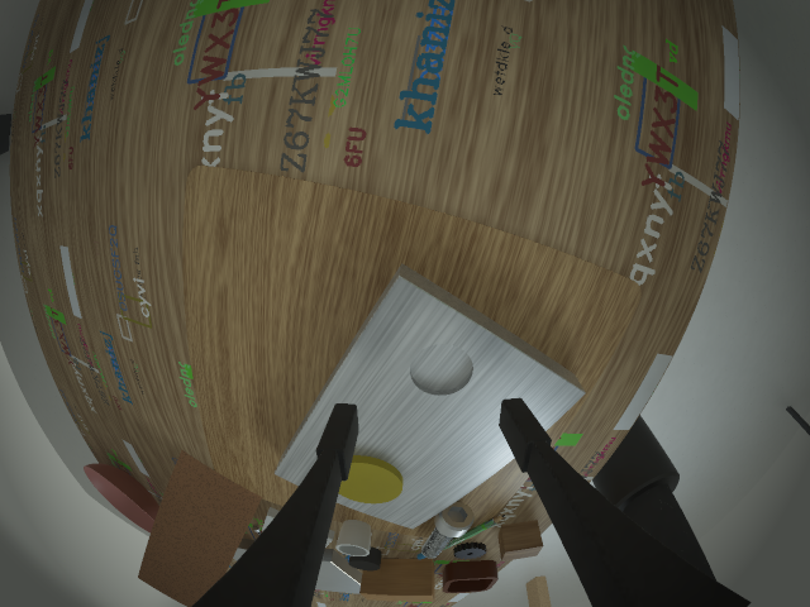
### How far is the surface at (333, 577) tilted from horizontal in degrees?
0 deg.

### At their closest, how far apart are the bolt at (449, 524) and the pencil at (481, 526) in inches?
0.5 in.

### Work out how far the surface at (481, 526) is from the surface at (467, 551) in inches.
2.5 in.

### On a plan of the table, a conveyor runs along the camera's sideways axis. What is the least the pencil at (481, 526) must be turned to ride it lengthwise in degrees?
55 deg.

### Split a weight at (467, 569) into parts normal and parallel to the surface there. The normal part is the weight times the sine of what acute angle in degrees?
0 deg.

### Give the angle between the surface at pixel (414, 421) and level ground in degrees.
0 deg.

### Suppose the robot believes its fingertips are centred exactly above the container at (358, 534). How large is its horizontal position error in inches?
8.7 in.

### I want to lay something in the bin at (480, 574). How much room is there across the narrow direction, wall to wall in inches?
2.1 in.

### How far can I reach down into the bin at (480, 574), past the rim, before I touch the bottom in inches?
0.8 in.

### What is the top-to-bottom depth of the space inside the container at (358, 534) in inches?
1.1 in.

